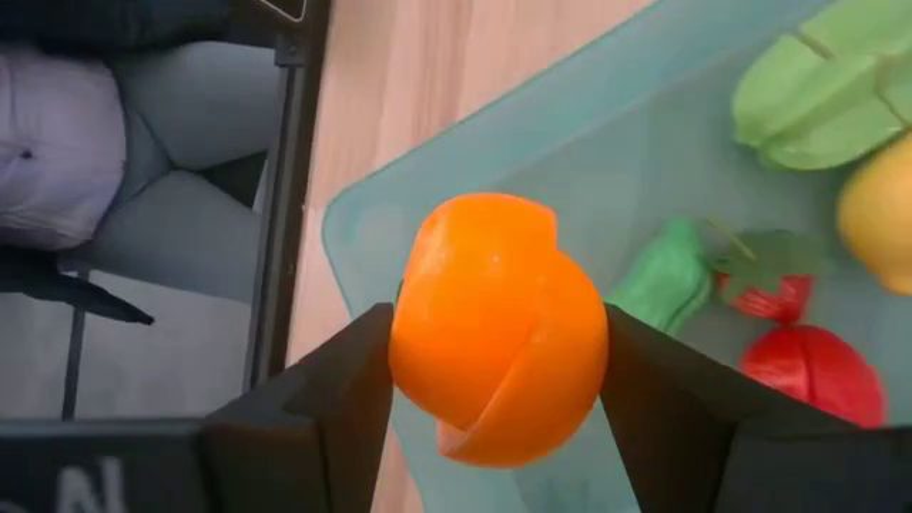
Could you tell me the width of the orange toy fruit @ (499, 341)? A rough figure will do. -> about 4 cm
